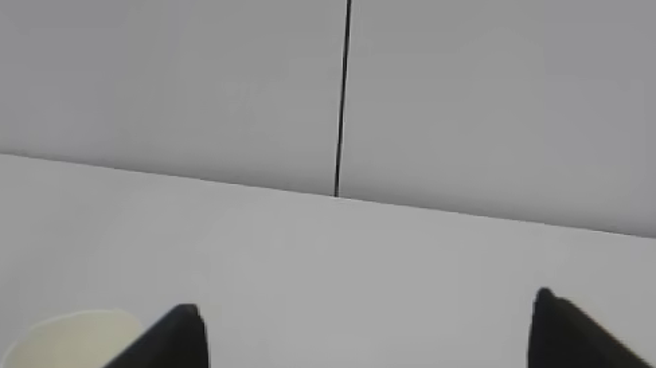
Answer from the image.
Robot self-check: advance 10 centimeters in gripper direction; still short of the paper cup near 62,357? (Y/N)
Y

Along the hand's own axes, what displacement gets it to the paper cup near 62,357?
16.7 centimeters left; 15.6 centimeters down; 20.6 centimeters forward

